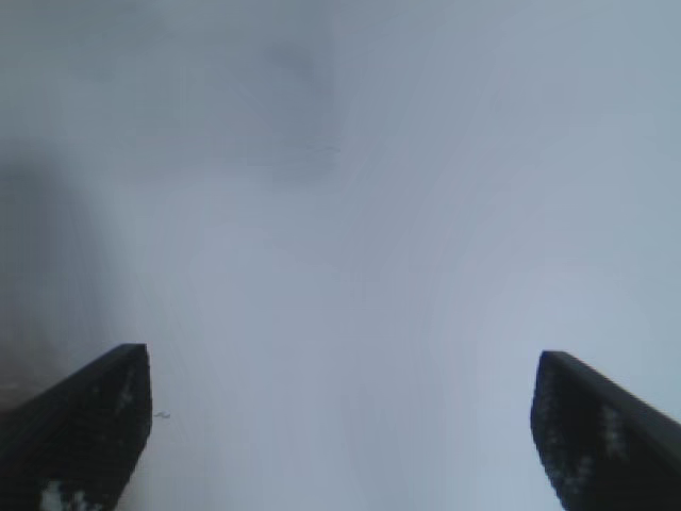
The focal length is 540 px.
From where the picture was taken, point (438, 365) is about 0.278 m away.
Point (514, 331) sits 0.276 m from the camera.
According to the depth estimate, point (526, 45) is 0.258 m from the camera.
